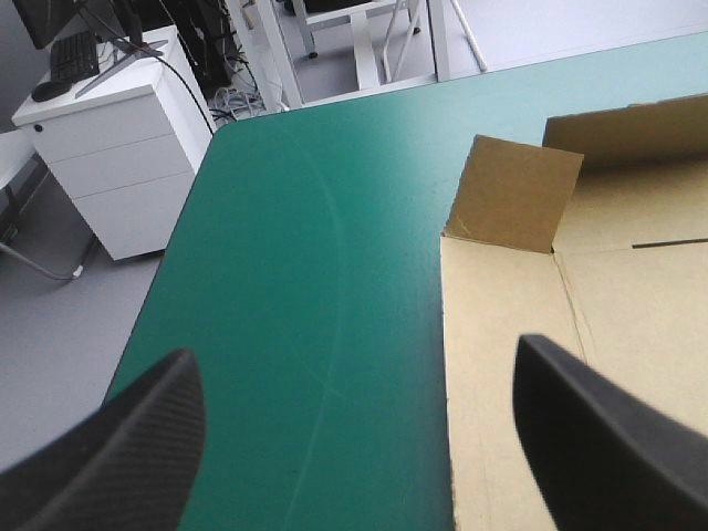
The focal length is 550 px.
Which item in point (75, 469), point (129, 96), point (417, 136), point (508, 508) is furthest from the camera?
point (129, 96)

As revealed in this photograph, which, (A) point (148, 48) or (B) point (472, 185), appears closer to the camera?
(B) point (472, 185)

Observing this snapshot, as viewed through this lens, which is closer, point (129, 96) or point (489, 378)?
point (489, 378)

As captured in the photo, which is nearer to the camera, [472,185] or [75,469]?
[75,469]

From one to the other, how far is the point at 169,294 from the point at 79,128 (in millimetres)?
1225

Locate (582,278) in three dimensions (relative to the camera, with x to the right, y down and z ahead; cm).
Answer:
(18.3, 3.1, 43.2)

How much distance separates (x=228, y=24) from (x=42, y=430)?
5.483 ft

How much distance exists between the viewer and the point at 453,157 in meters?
0.587

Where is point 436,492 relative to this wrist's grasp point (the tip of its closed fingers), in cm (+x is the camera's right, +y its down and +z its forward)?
(5.1, 12.5, 21.8)

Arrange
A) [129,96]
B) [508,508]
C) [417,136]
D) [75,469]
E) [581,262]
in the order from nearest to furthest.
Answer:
1. [75,469]
2. [508,508]
3. [581,262]
4. [417,136]
5. [129,96]

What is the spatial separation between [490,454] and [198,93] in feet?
5.845

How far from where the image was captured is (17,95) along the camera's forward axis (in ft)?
6.946

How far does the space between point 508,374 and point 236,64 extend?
225.0cm

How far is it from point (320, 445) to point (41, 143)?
59.64 inches

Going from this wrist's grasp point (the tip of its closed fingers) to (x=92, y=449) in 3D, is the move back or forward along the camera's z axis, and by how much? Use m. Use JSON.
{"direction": "back", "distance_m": 0.041}

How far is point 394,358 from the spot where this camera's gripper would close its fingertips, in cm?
30.3

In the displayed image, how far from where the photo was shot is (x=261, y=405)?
41.1 centimetres

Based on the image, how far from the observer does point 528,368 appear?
10.9 cm

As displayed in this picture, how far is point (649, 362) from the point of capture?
36.9 cm

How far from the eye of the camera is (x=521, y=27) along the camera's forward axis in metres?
2.387

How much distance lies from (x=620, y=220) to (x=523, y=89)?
25.2cm

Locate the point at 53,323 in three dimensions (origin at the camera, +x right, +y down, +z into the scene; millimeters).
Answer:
(-946, 273, 1766)

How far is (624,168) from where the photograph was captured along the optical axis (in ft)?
1.676

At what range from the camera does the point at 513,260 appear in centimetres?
44.7

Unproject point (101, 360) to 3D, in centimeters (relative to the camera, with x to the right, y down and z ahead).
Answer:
(-72.0, 35.4, 160.0)

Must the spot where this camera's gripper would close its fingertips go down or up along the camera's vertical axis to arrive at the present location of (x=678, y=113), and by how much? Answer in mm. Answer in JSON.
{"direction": "up", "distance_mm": 131}

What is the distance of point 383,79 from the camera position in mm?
2353
